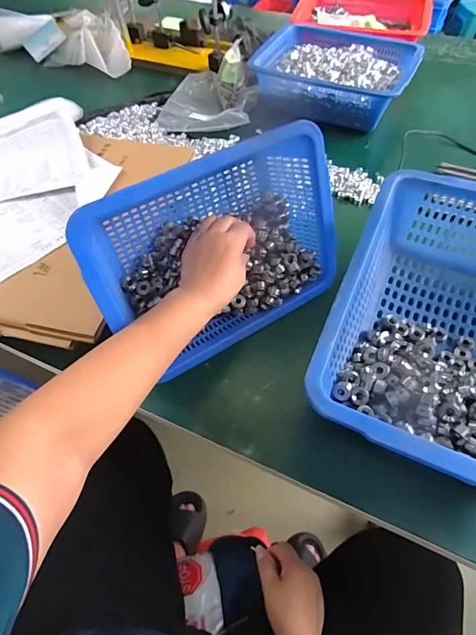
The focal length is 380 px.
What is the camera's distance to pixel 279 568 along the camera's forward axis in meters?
0.485

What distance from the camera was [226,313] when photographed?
1.734 ft

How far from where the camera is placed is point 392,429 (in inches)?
13.16

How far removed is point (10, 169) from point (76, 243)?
1.255 feet

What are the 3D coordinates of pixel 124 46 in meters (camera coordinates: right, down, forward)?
(-0.275, -0.654, 0.918)

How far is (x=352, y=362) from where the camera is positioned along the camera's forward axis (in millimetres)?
459

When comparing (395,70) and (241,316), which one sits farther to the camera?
(395,70)

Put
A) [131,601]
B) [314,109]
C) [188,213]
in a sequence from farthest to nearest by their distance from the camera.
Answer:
[314,109] > [131,601] > [188,213]

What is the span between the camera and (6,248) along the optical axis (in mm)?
527

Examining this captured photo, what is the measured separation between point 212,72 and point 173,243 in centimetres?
60.2

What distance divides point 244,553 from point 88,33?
115.7 cm

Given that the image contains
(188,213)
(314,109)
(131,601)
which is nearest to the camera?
(188,213)

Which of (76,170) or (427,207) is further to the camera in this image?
(76,170)

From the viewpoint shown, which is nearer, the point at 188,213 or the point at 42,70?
the point at 188,213

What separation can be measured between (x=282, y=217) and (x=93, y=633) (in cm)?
55.8

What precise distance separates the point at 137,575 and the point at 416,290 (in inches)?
23.80

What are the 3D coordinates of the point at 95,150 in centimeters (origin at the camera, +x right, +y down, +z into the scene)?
(-25.3, -29.7, 67.4)

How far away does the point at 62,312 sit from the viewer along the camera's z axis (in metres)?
0.500

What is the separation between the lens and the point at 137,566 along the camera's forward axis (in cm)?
59.9

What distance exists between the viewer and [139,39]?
982 mm

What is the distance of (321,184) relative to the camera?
46.8cm

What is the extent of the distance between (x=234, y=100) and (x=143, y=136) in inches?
9.15

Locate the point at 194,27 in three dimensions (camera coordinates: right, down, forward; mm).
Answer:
(-109, -722, 945)
